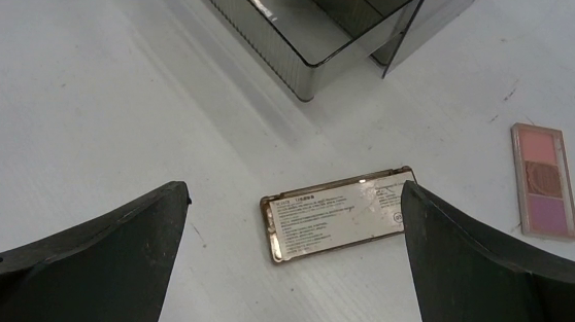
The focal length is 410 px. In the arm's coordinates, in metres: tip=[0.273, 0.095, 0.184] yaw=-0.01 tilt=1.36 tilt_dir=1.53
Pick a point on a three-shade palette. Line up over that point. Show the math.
Three-shade palette: pixel (544, 180)
Going straight down, the gripper lands at: (267, 272)
Error right in the image ~ 0.239 m
Error up in the image ~ 0.084 m
Image right, in the arm's axes = (cos(yaw), sin(yaw)) = (cos(-0.01), sin(-0.01)) = (1.000, -0.010)
Image up, in the arm's axes = (-sin(yaw), cos(yaw)) = (0.010, 1.000)
Move = error right * image right + error up * image up = 0.239 * (1.000, -0.010) + 0.084 * (0.010, 1.000) = (0.240, 0.082) m
Target = tip + move = (0.273, 0.095) + (0.240, 0.082) = (0.513, 0.177) m
Length of the move = sqrt(0.240**2 + 0.082**2) = 0.254 m
Lined up before the move (within 0.02 m)? 0.254 >= 0.02, so no
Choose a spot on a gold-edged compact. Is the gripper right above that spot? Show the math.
Gold-edged compact: pixel (336, 213)
Going straight down, the gripper lands at: (267, 272)
Error right in the image ~ 0.050 m
Error up in the image ~ 0.043 m
Image right, in the arm's axes = (cos(yaw), sin(yaw)) = (cos(-0.01), sin(-0.01)) = (1.000, -0.010)
Image up, in the arm's axes = (-sin(yaw), cos(yaw)) = (0.010, 1.000)
Move = error right * image right + error up * image up = 0.050 * (1.000, -0.010) + 0.043 * (0.010, 1.000) = (0.050, 0.042) m
Target = tip + move = (0.273, 0.095) + (0.050, 0.042) = (0.323, 0.137) m
Length of the move = sqrt(0.050**2 + 0.042**2) = 0.065 m
Lined up (within 0.02 m)? 0.065 >= 0.02, so no
